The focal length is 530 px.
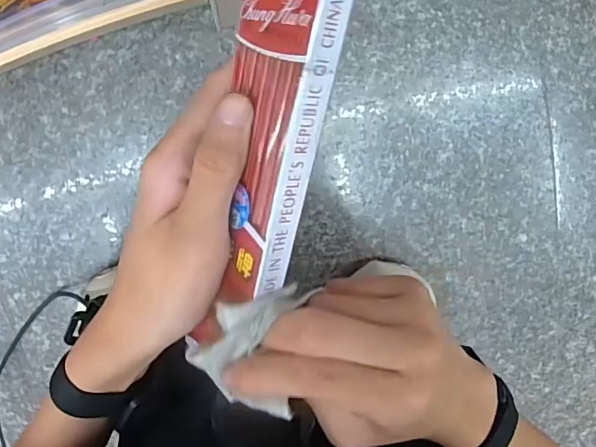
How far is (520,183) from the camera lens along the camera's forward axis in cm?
52.3

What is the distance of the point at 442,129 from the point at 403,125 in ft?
0.135

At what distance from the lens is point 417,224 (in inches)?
20.51

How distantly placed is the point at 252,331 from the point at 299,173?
67 millimetres

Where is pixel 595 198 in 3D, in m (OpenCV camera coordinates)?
(0.345, -0.038, 0.539)

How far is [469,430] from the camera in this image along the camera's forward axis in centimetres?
24.2

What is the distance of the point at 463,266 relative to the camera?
0.539 metres

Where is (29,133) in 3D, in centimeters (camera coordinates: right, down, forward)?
(-25.3, -9.2, 45.1)

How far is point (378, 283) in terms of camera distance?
22.3 cm

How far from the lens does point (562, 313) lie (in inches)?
22.48

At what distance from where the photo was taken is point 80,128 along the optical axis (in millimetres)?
456

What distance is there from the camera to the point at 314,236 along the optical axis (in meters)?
0.511

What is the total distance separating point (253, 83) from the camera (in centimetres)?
19.2

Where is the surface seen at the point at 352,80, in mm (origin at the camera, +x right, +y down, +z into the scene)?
(52, -133, 473)
